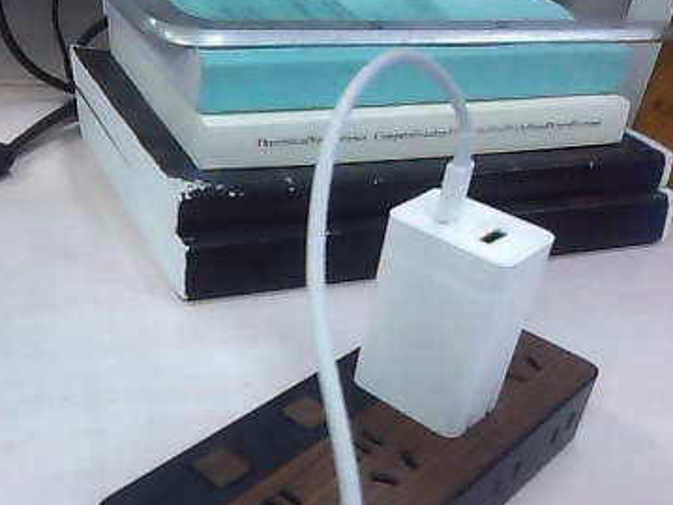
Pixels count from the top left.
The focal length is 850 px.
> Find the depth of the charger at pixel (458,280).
25.3cm.
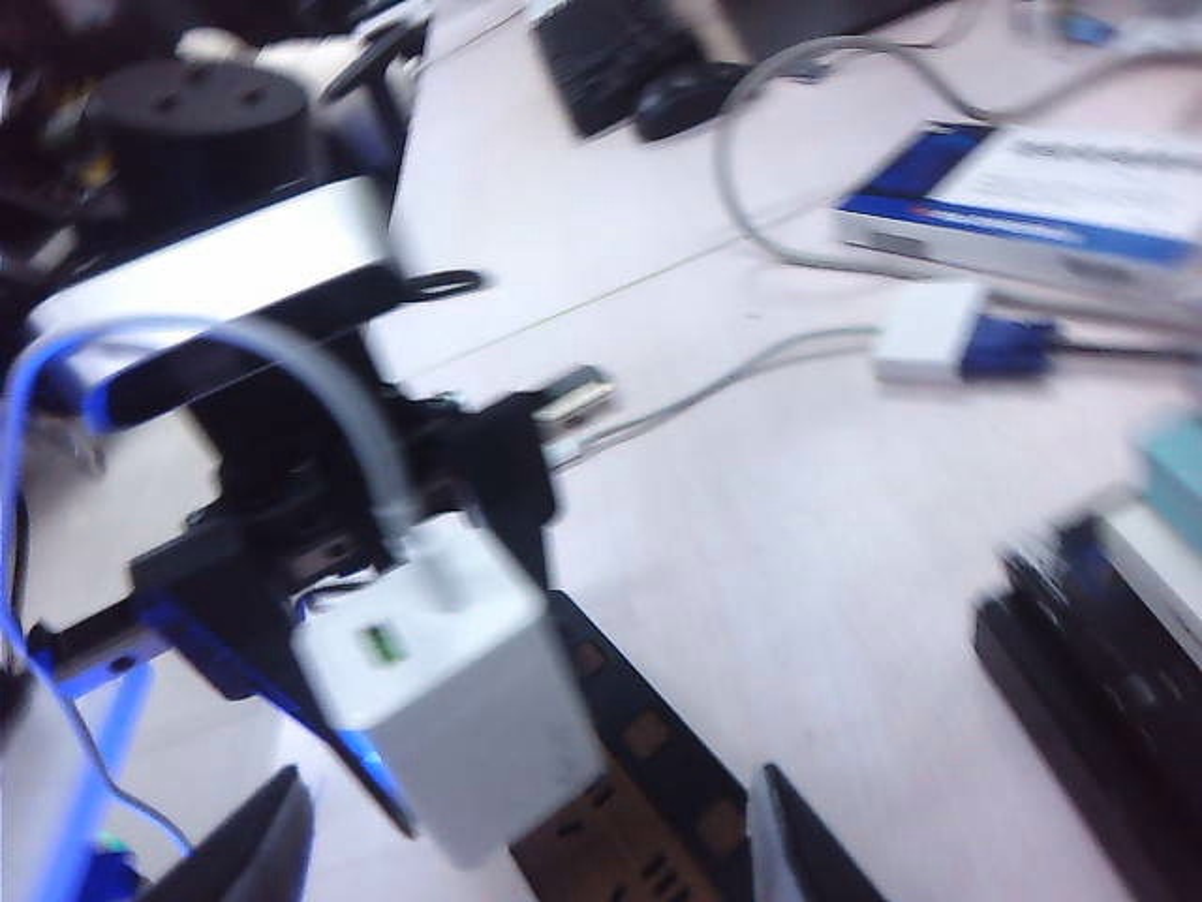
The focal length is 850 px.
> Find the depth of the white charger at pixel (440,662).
16.7cm.
